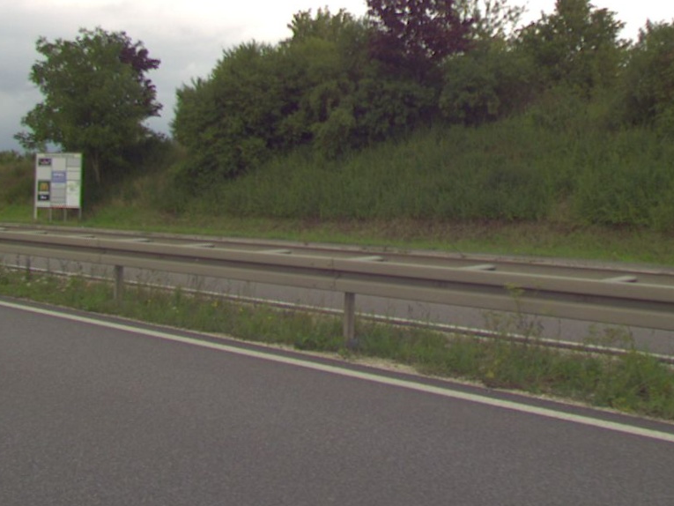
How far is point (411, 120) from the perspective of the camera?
37.4m

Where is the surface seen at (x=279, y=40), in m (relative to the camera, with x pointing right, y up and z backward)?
(-3.21, 11.63, -48.99)

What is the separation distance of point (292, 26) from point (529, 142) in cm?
2323

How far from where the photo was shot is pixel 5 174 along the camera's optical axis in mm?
57819

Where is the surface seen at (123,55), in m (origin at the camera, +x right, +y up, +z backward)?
(-11.68, 10.56, -47.90)

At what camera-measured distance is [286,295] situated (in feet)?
39.4

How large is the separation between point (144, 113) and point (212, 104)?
25.5ft

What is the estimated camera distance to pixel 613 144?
28497 millimetres

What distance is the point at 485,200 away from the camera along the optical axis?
28.6 metres

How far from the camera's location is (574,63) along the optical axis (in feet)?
122

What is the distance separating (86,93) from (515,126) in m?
22.8

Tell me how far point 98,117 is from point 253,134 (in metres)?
8.68

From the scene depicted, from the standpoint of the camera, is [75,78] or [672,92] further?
[75,78]

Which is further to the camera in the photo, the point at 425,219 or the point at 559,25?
the point at 559,25

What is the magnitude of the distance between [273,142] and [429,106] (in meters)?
8.51

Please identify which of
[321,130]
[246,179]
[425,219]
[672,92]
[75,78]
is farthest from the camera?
[75,78]

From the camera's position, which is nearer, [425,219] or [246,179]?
[425,219]

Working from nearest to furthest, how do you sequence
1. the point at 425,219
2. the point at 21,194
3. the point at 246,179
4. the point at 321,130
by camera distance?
the point at 425,219 → the point at 321,130 → the point at 246,179 → the point at 21,194

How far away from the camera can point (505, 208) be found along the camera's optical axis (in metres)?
28.0

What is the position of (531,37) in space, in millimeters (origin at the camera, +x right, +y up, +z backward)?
(8880, 9539, -39036)

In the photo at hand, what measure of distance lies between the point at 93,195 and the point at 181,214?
8.27 m

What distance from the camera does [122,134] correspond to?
45024mm

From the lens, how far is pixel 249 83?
1530 inches
